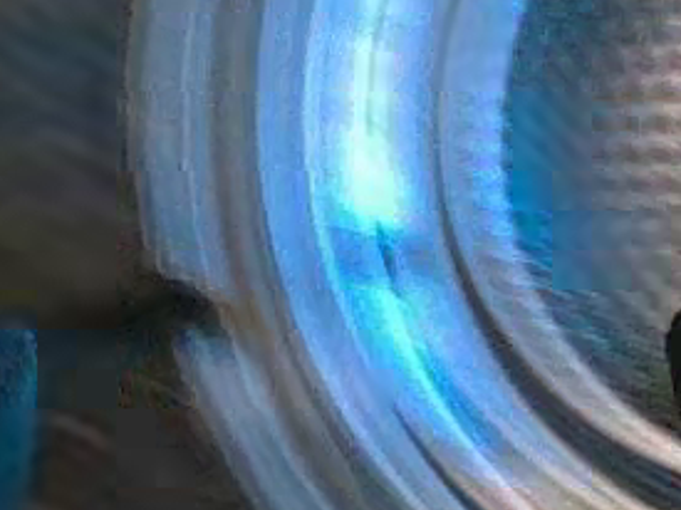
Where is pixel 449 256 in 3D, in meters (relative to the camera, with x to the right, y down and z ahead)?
(0.050, 0.001, 0.473)

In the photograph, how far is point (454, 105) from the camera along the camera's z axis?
18.46 inches

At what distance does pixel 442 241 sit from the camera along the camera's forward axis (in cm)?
47.3

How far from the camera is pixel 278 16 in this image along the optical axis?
46.0cm

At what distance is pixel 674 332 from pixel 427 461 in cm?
37.3

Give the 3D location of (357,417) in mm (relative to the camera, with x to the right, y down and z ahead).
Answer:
(8, 76, 466)

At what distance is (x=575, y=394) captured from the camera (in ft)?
1.52

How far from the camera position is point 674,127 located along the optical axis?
1.444 ft

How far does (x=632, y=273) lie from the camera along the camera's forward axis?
450mm

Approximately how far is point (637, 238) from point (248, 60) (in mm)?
189

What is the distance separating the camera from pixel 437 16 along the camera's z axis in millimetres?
466

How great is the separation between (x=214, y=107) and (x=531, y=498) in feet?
0.76

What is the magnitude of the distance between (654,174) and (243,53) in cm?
18.7

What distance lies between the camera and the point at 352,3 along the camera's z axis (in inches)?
18.29

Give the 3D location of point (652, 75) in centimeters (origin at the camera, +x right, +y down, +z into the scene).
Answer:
(13.1, -7.5, 44.3)

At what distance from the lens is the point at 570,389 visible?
0.46 m
